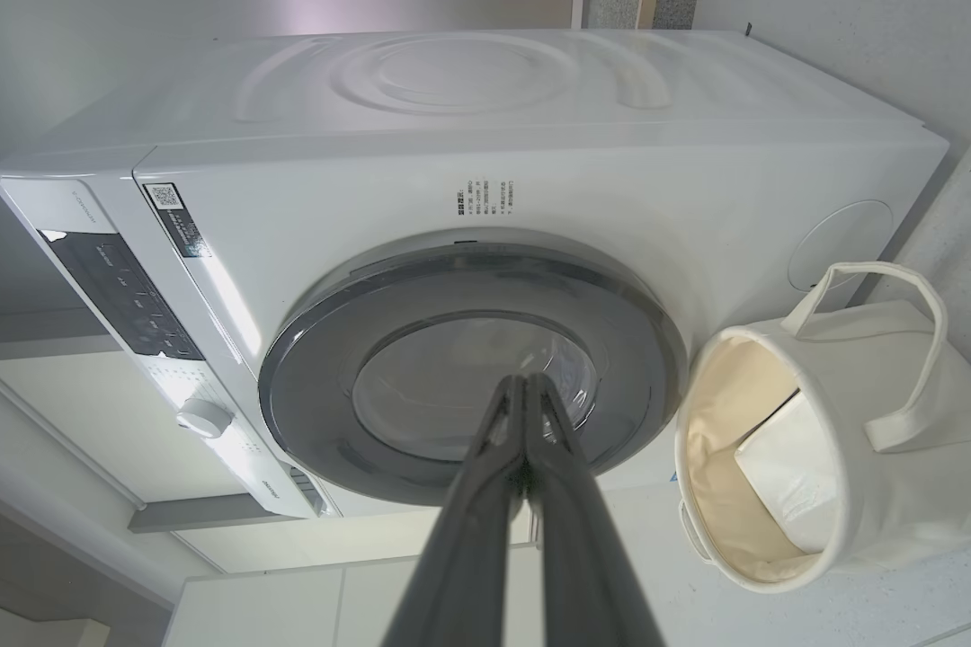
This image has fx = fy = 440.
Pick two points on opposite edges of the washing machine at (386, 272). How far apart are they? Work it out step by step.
Actual size ≈ 78.9 cm
Edge pixels: (75, 288), (883, 248)
Apparent size = √((883 − 75)² + (288 − 248)²) = 809 px
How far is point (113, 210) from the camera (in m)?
0.334
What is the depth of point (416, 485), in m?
0.638
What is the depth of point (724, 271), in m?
0.457
